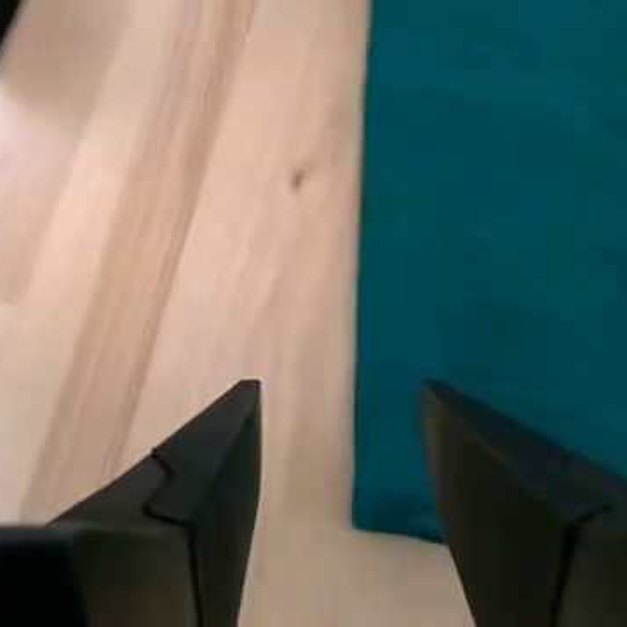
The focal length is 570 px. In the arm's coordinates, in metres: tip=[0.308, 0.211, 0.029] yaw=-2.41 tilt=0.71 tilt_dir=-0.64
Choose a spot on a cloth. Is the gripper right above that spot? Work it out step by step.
Cloth: pixel (606, 262)
Where the gripper would land: (359, 430)
Error right in the image ~ 0.067 m
Error up in the image ~ 0.043 m
Image right, in the arm's axes = (cos(yaw), sin(yaw)) = (cos(-2.41), sin(-2.41)) = (-0.744, -0.668)
Image up, in the arm's axes = (-sin(yaw), cos(yaw)) = (0.668, -0.744)
Move = error right * image right + error up * image up = 0.067 * (-0.744, -0.668) + 0.043 * (0.668, -0.744) = (-0.021, -0.077) m
Goal = tip + move = (0.308, 0.211) + (-0.021, -0.077) = (0.287, 0.134) m
Length of the move = sqrt((-0.021)**2 + (-0.077)**2) = 0.080 m
Lined up (within 0.02 m)? 0.080 >= 0.02, so no
